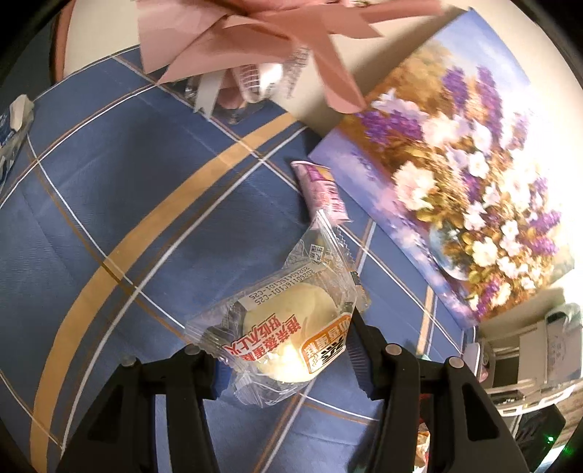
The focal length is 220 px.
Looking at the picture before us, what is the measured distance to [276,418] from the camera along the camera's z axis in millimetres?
187

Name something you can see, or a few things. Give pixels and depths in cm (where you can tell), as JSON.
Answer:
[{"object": "clear-wrapped pale round cake", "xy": [288, 331]}, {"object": "pink packet", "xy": [320, 189], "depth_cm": 27.7}]

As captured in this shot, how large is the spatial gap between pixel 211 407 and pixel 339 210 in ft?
0.889

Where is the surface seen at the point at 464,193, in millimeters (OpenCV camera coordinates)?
(277, -90, 269)

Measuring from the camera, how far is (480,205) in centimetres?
26.6

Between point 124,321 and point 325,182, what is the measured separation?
0.919ft

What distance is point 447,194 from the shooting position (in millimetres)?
285

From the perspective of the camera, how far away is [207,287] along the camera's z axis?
0.205 meters

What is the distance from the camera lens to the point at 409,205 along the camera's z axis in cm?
32.7

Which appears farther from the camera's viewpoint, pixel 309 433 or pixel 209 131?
pixel 209 131

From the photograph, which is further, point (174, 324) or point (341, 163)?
point (341, 163)

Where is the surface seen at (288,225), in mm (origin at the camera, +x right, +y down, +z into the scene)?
(-3, -30, 277)

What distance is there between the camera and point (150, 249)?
0.187 meters

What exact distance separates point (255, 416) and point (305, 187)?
280 mm

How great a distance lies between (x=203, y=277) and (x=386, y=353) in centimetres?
18.1

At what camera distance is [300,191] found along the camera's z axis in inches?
12.12

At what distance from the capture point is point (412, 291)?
36.9cm

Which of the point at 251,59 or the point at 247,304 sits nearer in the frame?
the point at 247,304
